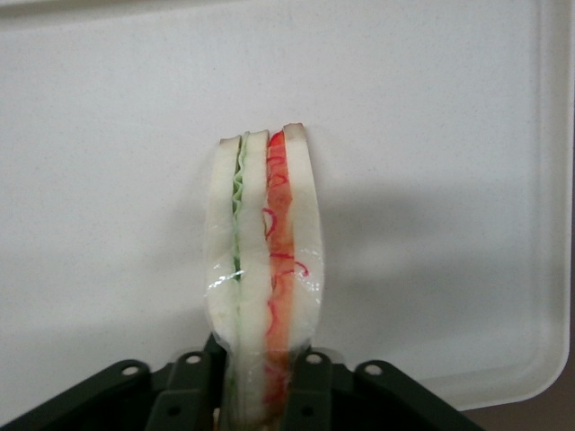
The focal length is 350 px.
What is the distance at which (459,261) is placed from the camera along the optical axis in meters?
0.214

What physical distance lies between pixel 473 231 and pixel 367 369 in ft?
0.457

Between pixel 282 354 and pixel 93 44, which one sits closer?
pixel 282 354

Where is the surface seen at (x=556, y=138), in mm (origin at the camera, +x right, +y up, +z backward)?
(155, 47, -201)

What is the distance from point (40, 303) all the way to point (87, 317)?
1.09 inches

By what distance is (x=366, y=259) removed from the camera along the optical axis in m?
0.210

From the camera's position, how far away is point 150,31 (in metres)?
0.181

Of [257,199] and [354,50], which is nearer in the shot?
[257,199]

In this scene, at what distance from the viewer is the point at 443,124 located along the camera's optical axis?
19.8cm

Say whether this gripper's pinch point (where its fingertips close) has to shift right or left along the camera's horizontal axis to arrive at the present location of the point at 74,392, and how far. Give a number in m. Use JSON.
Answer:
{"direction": "left", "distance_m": 0.049}

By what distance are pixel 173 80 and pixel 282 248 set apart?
11.9cm

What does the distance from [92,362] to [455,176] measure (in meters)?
0.247

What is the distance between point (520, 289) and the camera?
0.719 ft

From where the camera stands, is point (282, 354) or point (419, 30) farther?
point (419, 30)

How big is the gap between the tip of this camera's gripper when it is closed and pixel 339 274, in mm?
66

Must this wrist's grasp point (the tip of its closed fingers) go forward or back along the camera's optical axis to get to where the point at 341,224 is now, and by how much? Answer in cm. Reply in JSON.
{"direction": "forward", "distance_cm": 4.2}

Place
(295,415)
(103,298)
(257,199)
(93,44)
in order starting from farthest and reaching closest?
(103,298) > (93,44) > (257,199) > (295,415)

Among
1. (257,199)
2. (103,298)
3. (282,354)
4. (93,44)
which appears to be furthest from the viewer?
(103,298)

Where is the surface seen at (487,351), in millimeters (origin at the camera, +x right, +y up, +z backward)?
(129, -86, -227)

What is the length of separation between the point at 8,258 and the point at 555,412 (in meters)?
0.363

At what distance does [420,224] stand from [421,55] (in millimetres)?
95

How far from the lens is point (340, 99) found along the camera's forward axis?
0.631 feet

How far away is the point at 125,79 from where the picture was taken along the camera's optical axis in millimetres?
185

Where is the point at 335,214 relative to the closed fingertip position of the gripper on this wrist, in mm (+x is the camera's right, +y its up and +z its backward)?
(39, 56, -40)

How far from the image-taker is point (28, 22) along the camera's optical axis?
17.8cm

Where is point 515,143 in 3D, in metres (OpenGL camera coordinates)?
(0.131, 0.045, -0.202)

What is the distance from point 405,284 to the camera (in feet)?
0.703
